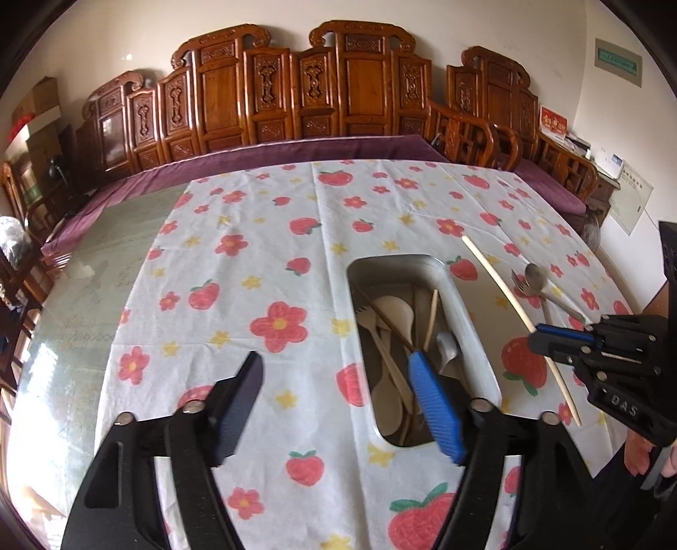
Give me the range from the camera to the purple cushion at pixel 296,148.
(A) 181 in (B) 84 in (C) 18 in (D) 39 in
D
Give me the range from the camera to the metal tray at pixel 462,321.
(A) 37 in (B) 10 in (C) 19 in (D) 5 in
B
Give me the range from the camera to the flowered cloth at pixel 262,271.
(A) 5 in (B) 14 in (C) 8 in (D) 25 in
B
